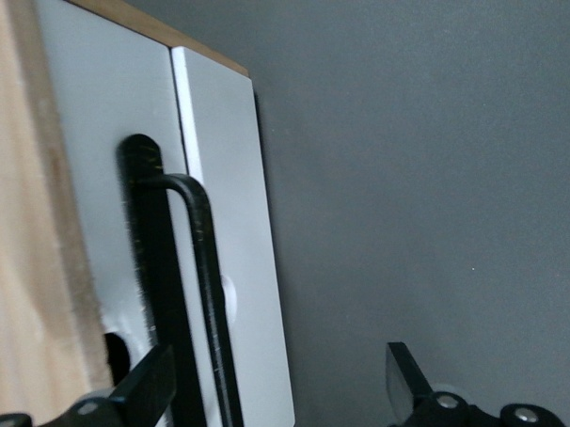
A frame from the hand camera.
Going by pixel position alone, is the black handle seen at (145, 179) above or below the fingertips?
In the photo, the black handle seen at (145, 179) is above the fingertips.
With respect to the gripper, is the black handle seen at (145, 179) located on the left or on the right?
Easy: left.
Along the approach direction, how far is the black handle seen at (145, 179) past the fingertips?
The black handle seen at (145, 179): 0.9 inches.
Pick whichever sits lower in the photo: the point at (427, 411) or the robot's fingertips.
In the photo, the point at (427, 411) appears lower than the robot's fingertips.
